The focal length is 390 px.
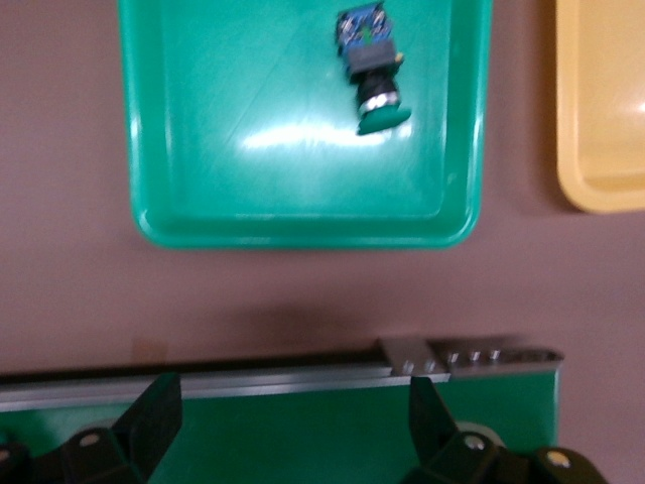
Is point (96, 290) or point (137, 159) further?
point (96, 290)

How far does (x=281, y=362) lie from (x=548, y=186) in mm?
257

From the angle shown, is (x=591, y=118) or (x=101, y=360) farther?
(x=101, y=360)

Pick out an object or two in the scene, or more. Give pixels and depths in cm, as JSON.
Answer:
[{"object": "green tray", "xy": [201, 150], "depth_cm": 29.6}]

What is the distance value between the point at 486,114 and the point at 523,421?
223mm

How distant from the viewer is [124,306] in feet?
1.029

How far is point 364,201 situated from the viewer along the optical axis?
304 mm

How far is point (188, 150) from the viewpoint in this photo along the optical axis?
29.5 centimetres

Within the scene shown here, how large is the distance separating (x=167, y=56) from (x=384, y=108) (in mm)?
163

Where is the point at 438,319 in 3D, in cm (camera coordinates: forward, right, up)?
(32.0, 9.4, -6.2)

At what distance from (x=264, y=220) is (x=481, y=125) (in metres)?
0.172

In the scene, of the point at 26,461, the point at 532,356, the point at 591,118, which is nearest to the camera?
the point at 26,461

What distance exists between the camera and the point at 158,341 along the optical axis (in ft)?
1.045

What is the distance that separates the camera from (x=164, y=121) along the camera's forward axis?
289 mm

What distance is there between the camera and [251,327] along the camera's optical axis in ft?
1.045

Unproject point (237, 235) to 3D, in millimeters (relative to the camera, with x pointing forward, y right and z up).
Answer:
(287, -64, 6)

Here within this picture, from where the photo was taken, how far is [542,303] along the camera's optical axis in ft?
1.049

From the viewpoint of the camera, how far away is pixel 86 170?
0.296 meters
